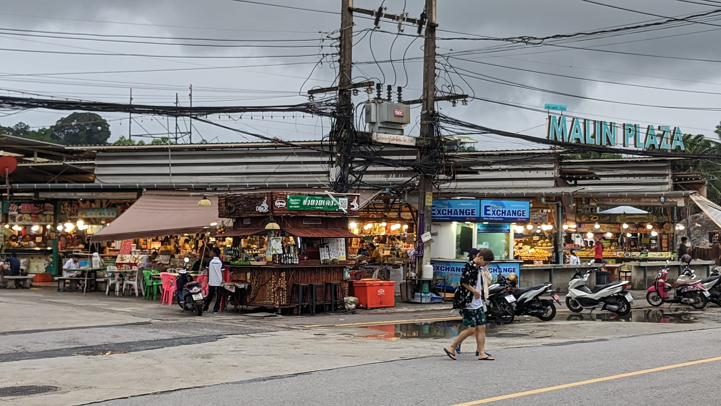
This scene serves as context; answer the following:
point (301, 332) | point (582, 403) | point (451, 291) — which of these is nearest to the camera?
point (582, 403)

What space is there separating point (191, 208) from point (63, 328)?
10010 mm

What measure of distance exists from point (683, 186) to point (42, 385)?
2998 centimetres

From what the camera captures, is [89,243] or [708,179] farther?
[708,179]

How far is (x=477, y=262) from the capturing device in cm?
1093

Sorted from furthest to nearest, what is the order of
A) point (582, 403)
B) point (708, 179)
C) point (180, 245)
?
1. point (708, 179)
2. point (180, 245)
3. point (582, 403)

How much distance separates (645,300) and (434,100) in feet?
31.0

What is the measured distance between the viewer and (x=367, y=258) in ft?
90.7

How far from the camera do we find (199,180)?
29.0 m

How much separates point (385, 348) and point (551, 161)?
18887 millimetres

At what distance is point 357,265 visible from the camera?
23.9m

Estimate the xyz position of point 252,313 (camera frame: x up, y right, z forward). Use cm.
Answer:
(-278, -273, 1817)

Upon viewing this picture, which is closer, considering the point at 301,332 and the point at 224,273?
the point at 301,332

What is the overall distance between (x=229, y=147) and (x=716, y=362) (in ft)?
71.3

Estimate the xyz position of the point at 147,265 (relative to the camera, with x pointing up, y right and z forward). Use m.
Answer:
(-2.10, -7.18, 24.28)

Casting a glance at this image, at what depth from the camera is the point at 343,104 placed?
2064 centimetres

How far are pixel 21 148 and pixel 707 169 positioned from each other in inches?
1763

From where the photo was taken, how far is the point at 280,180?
28828mm

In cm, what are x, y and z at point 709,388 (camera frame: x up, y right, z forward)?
(-217, 408, 842)

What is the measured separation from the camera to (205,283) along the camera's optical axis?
1986cm

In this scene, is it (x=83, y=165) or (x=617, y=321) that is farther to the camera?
(x=83, y=165)

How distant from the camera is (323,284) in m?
18.5

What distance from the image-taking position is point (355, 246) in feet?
97.2
